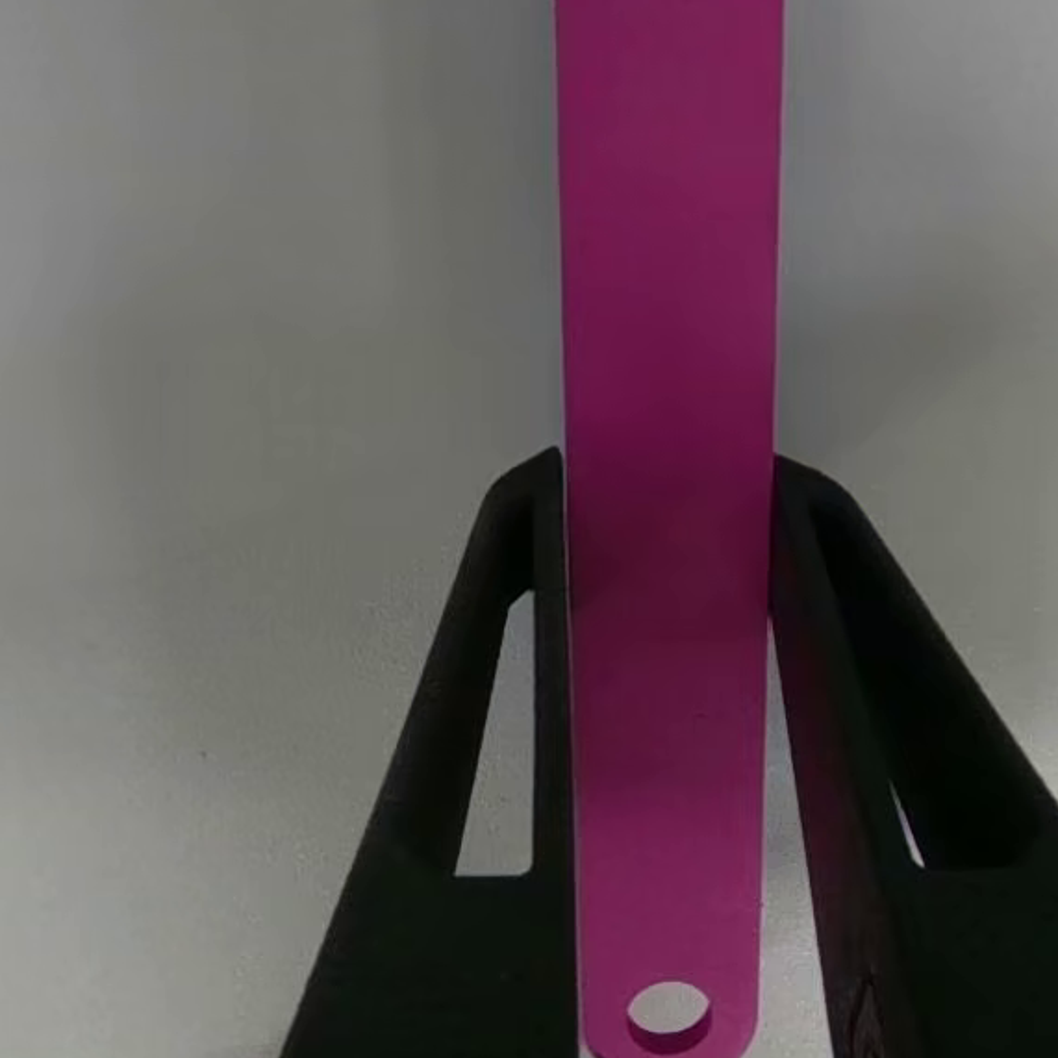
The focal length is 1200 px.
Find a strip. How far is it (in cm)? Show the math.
Position in the image: (667, 352)
Edge pixels: (566, 485), (773, 485)
Apparent size = 773 - 566 = 207 px
Real size ≈ 1.9 cm
Depth = focal length · real size / apparent size = 1200 · 1.9 / 207 = 11.0 cm
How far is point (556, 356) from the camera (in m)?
0.129
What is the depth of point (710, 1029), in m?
0.130
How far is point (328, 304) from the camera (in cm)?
12.9
